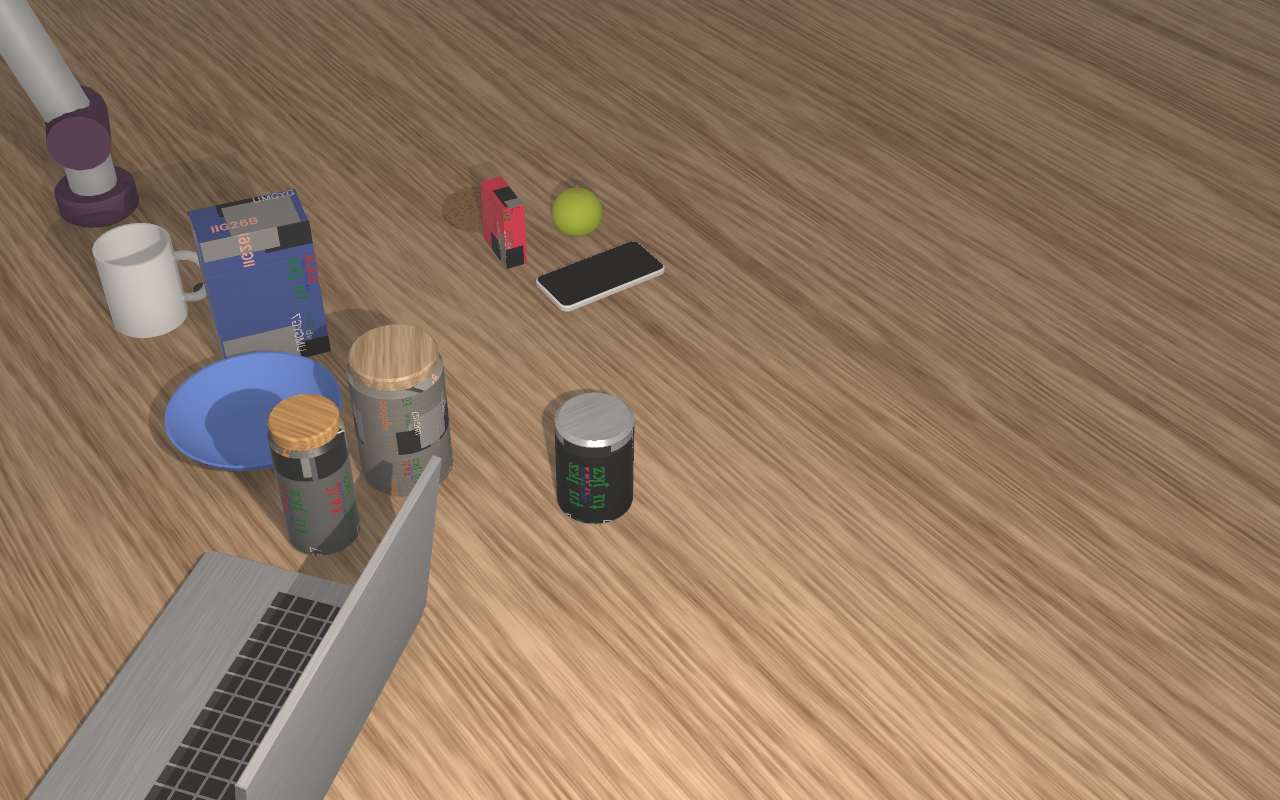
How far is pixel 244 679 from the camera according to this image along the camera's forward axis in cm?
120.8

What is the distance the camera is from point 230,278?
1.440 m

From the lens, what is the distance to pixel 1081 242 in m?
1.724

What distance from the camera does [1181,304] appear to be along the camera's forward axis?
1636 millimetres

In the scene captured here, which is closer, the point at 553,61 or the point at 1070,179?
the point at 1070,179

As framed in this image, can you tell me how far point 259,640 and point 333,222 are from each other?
65.0 cm

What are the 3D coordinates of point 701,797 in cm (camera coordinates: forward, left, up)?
(114.4, -4.9, -31.9)

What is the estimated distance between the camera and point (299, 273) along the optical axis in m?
1.469

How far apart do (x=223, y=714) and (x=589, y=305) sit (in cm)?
63.9

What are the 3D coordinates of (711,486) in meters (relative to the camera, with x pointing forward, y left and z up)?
(1.405, -0.070, -0.085)

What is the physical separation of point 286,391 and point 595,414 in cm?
36.8

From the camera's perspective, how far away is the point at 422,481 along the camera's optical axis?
111.8cm

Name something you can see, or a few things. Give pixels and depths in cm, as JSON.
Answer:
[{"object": "laptop", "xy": [247, 670], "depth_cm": 121.4}, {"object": "jar", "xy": [313, 474], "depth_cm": 125.3}]

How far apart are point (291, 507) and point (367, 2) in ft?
3.689

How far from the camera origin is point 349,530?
4.335ft

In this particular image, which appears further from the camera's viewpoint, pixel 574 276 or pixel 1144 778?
pixel 574 276

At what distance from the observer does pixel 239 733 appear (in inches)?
45.92

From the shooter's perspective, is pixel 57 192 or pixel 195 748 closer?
pixel 195 748
